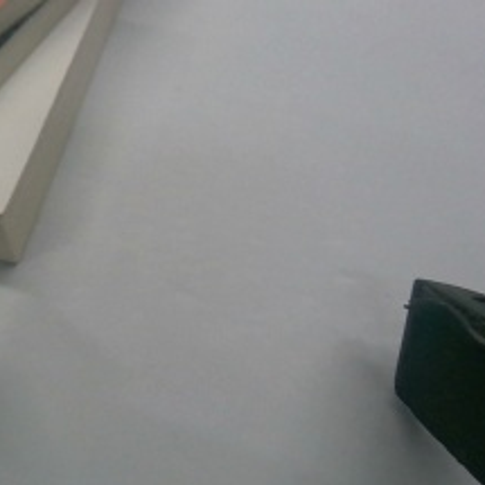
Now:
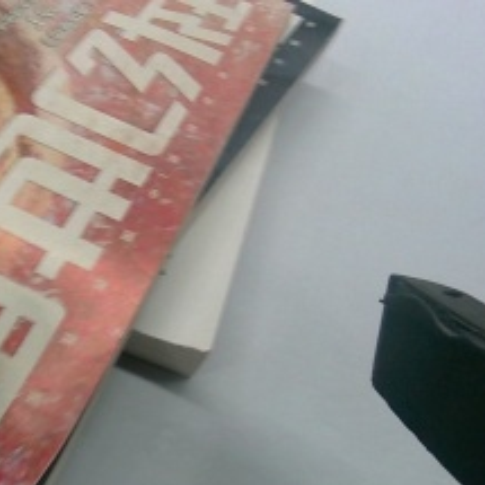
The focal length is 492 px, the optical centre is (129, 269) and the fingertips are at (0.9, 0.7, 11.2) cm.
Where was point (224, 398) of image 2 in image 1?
[56, 279]
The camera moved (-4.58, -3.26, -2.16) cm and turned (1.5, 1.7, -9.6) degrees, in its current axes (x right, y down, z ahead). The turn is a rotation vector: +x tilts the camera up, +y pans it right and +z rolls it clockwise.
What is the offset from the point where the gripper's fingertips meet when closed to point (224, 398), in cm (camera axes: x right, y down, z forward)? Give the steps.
Match in image 1: (56, 279)
Lens distortion: small
Without the rotation = (56, 279) rotated by (-1.5, -1.7, 9.6) degrees = (39, 278)
Shift in x = 39 − 224 = -185 px
Pixels from centre = 39 − 129 = -90 px
Depth = (focal length × move right − pixels from centre × move ahead) ÷ shift = (492 × (-4.58) − (-90) × (-2.16)) ÷ (-185) = (-2253.36 − 194.4) ÷ (-185) = -2447.76 ÷ (-185) = 13.2 cm
Right of the camera = (x − centre x) × depth ÷ focal length = (224 − 129) × 13.2 ÷ 492 = 2.5 cm
Down from the camera = (y − centre y) × depth ÷ focal length = (398 − 269) × 13.2 ÷ 492 = 3.5 cm
From the fingertips = (right, down, depth) − fingertips = (2.5, 3.5, 13.2) − (0.9, 0.7, 11.2) = (1.6, 2.8, 2.0) cm
Is that point where the fingertips would close? no
